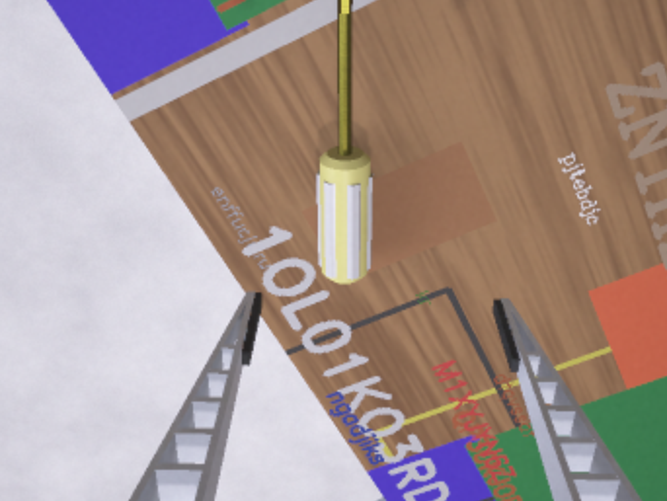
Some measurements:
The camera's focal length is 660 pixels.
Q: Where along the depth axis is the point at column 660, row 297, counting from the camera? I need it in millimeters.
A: 333
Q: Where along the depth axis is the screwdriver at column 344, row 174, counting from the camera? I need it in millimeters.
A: 274
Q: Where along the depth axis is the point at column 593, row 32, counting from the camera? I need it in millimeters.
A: 262
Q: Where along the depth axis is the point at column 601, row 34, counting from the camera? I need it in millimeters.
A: 262
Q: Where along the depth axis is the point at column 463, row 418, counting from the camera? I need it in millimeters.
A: 379
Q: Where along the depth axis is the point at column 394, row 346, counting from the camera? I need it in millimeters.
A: 353
